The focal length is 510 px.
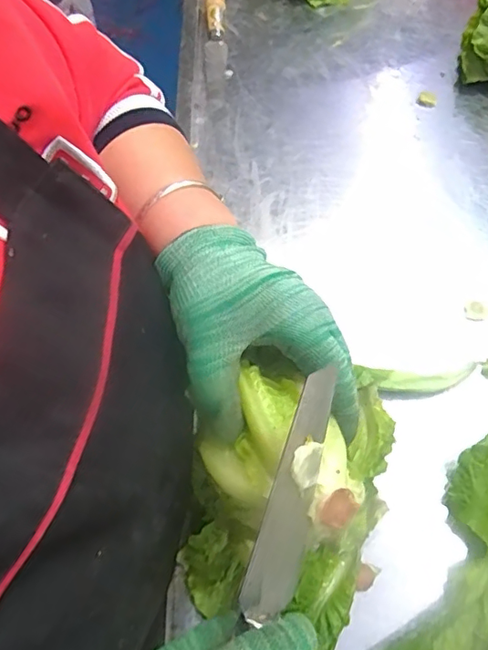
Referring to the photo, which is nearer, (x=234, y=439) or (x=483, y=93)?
(x=234, y=439)

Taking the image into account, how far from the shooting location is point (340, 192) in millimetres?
549

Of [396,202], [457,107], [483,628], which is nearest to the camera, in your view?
[483,628]

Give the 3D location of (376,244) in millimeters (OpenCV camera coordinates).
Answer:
(145, -88, 521)

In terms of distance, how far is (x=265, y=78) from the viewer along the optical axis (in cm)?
63.5

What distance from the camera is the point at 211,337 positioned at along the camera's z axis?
25.3cm

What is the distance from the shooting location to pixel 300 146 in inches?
22.96

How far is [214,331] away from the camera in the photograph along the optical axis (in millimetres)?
254

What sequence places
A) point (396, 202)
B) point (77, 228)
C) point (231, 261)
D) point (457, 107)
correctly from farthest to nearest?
point (457, 107), point (396, 202), point (231, 261), point (77, 228)

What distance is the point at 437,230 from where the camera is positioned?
1.694 ft

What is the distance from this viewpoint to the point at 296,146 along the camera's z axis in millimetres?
583

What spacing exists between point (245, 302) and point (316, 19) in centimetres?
60.3

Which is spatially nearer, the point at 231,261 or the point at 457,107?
the point at 231,261

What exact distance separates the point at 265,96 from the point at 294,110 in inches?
1.61

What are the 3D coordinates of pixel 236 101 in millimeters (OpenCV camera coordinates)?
(-3, -275, 614)

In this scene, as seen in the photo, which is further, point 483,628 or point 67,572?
point 483,628

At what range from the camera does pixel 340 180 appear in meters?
0.556

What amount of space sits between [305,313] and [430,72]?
531 millimetres

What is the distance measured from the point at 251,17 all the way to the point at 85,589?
2.307 feet

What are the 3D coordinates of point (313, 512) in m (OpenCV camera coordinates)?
(0.034, 0.083, 0.230)

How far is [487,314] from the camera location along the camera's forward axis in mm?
478

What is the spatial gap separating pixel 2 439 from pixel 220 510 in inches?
9.82

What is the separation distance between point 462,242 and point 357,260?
0.115m
